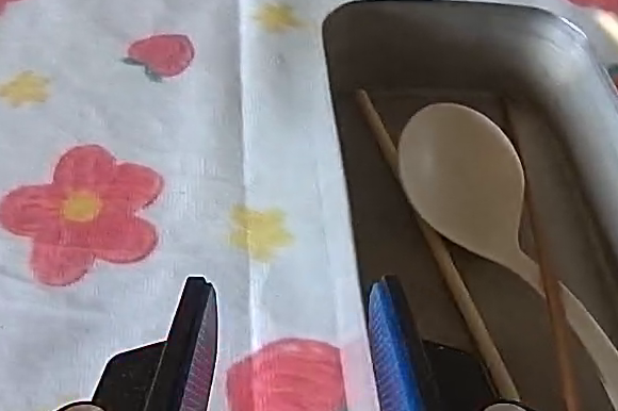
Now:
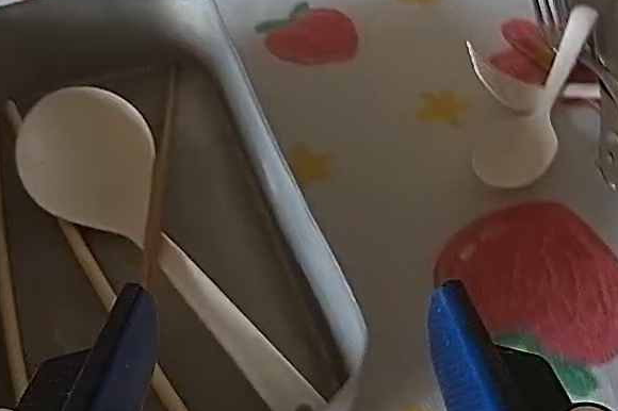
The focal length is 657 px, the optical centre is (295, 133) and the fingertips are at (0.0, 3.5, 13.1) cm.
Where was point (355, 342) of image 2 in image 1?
out of view
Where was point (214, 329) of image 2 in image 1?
[602, 372]
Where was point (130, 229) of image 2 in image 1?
[510, 260]
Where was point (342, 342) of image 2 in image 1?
out of view
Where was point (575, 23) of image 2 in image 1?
out of view
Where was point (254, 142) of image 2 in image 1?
out of view
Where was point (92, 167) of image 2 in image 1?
[471, 190]
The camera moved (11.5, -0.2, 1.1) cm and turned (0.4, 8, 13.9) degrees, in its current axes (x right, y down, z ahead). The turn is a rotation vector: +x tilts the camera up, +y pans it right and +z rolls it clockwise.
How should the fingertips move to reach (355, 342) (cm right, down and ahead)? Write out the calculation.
Match in image 1: out of view, so can't triangulate
Estimated depth ≈ 17.1 cm
Right of the camera ≈ 1.6 cm
Down from the camera ≈ 5.7 cm
Offset = (right, down, depth) - fingertips = (1.6, 5.7, 17.1) - (0.0, 3.5, 13.1) = (1.6, 2.2, 4.0) cm
Would the fingertips close on that exact spot? no
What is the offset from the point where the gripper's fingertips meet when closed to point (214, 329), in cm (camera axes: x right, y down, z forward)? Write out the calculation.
Match in image 1: (602, 372)
Lens distortion: too large to triangulate
Estimated depth ≈ 20.0 cm
Right of the camera ≈ -2.6 cm
Down from the camera ≈ 6.2 cm
Offset = (right, down, depth) - fingertips = (-2.6, 6.2, 20.0) - (0.0, 3.5, 13.1) = (-2.6, 2.7, 6.9) cm
Would the fingertips close on that exact spot? no
